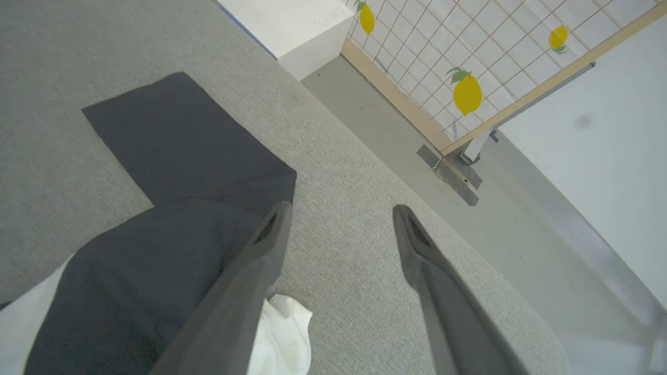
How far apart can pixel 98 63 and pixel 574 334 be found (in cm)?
132.8

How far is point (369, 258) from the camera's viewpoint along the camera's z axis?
26.4 centimetres

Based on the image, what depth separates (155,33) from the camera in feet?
0.904

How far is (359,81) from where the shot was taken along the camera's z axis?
2.803 feet

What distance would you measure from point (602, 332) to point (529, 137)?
74.1 cm

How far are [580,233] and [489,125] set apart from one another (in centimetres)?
63.6

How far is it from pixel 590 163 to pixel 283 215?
102.1 cm

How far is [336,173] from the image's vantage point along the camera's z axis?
289mm

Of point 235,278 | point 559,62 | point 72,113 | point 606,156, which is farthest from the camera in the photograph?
point 606,156

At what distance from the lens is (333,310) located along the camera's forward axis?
0.234 m

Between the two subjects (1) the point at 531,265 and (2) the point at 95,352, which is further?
(1) the point at 531,265

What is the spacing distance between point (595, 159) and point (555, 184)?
151mm

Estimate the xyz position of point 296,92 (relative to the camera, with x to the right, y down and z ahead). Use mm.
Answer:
(-43, -114, 315)

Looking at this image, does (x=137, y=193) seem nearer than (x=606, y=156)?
Yes

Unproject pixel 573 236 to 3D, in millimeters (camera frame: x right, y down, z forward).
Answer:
(899, 189, 915)

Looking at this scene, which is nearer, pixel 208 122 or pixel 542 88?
pixel 208 122

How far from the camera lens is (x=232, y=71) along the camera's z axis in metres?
0.292

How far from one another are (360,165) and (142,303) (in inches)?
9.27

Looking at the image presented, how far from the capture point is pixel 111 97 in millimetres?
236

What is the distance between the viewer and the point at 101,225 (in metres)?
0.201

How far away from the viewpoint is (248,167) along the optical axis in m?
0.254

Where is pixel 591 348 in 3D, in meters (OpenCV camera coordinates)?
(0.881, 0.551, 0.804)

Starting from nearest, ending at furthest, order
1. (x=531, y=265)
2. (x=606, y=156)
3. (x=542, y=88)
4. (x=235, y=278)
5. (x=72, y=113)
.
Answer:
(x=235, y=278) → (x=72, y=113) → (x=542, y=88) → (x=606, y=156) → (x=531, y=265)
